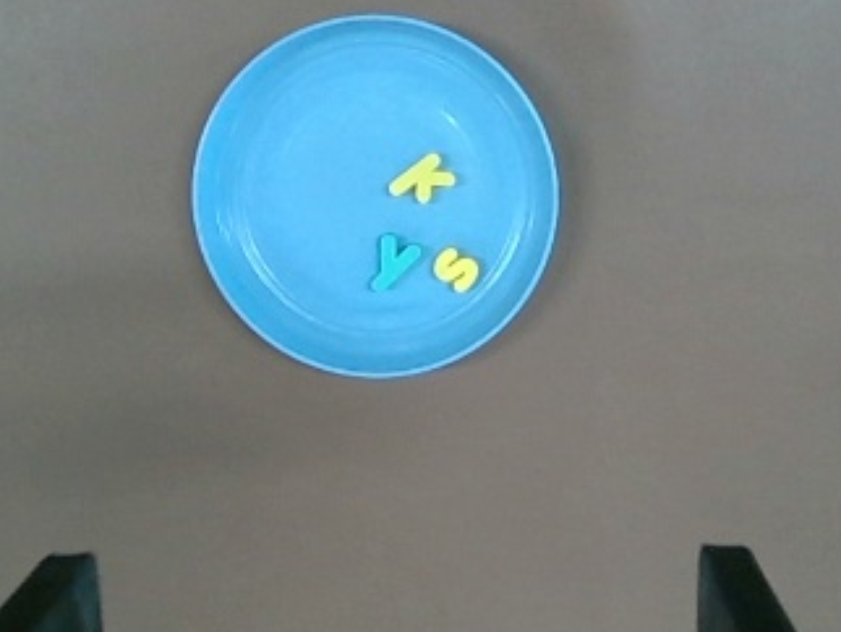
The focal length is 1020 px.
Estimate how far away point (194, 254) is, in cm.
57.5
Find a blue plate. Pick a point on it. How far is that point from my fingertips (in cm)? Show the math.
Where the fingertips would meet: at (404, 569), depth ~ 16.4 cm
Blue plate: at (291, 205), depth ~ 56.6 cm
Ahead = object depth - fingertip depth = 56.6 - 16.4 = 40.2 cm
Right of the fingertips ~ -8.8 cm
Down from the fingertips ~ -5.2 cm
Total distance = sqrt(ahead**2 + right**2 + down**2) = sqrt(40.2**2 + (-8.8)**2 + (-5.2)**2) = 41.5 cm
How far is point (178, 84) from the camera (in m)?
0.565
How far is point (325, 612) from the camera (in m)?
0.597
